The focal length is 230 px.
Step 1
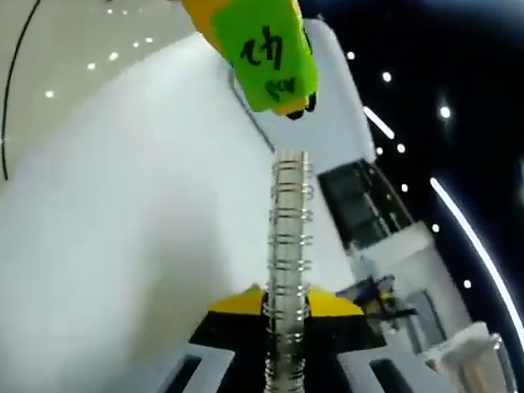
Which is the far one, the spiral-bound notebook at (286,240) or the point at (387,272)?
the point at (387,272)
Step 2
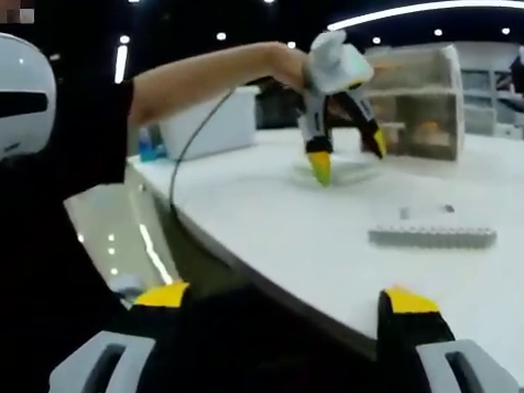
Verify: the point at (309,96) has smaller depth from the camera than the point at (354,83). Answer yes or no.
no
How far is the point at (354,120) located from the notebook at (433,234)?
9.1 inches
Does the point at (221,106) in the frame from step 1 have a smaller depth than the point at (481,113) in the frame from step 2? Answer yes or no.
yes
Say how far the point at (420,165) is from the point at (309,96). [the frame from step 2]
9.7 inches
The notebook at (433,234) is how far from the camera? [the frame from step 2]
5.5 inches
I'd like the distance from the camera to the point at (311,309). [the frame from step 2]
4.9 inches
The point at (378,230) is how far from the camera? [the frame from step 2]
6.6 inches
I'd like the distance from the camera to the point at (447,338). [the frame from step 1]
115.1 inches
